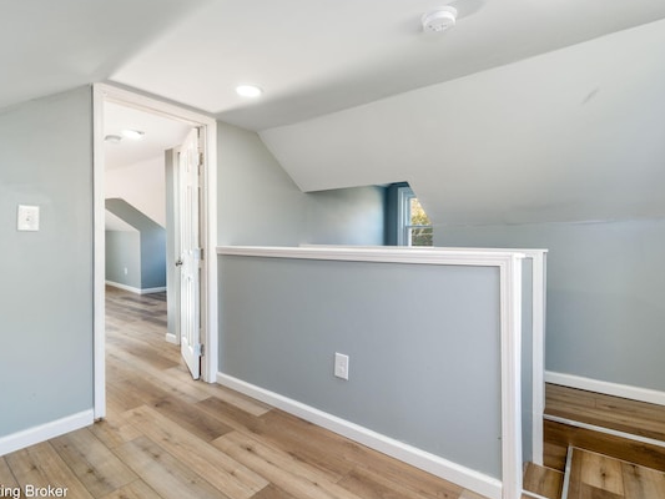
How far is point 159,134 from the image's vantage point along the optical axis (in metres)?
3.15

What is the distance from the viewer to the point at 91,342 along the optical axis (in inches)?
82.9

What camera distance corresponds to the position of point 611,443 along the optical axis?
6.64 ft

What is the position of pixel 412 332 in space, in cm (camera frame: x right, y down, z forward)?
(38, 39, 178)

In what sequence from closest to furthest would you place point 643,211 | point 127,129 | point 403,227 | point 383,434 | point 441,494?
point 441,494 → point 383,434 → point 643,211 → point 127,129 → point 403,227

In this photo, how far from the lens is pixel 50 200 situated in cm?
194

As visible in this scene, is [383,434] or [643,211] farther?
[643,211]

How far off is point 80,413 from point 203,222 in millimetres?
1395

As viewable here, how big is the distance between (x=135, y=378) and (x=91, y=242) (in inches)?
49.2

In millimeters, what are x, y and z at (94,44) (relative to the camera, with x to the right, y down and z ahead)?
(-931, -801, 1436)

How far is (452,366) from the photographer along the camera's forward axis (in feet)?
5.44

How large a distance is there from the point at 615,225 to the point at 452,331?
180 centimetres

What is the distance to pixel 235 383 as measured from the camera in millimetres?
2624

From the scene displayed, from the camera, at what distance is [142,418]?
2.19 metres

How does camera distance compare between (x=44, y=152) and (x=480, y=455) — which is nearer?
(x=480, y=455)

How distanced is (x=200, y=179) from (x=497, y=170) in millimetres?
2107

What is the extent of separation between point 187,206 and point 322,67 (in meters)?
1.71

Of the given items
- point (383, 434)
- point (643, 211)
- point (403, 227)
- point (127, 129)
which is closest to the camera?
point (383, 434)

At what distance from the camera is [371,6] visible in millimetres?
1389

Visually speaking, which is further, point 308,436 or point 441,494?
point 308,436

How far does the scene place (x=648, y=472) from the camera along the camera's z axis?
1769mm

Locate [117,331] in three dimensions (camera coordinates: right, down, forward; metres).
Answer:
(-2.45, 0.93, 4.20)

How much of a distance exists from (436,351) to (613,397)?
182 centimetres
